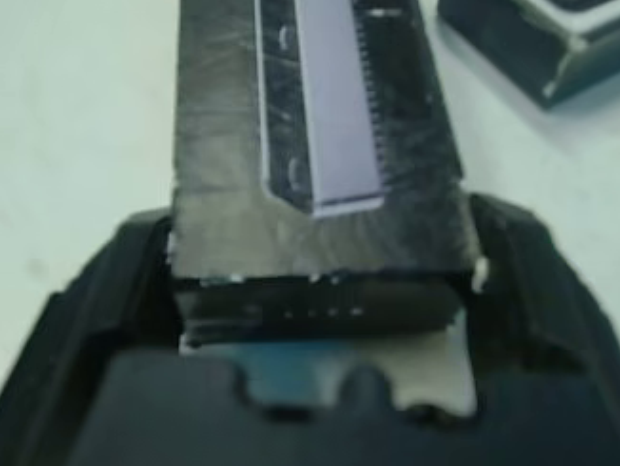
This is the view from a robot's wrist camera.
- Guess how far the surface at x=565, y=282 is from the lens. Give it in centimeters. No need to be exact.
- 8 cm
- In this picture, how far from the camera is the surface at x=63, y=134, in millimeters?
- 146 mm
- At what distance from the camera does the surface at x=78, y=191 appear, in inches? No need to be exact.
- 5 in
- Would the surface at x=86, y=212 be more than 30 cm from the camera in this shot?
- No
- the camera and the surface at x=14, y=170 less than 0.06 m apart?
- No
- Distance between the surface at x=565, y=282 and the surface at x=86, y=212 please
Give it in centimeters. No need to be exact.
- 10 cm
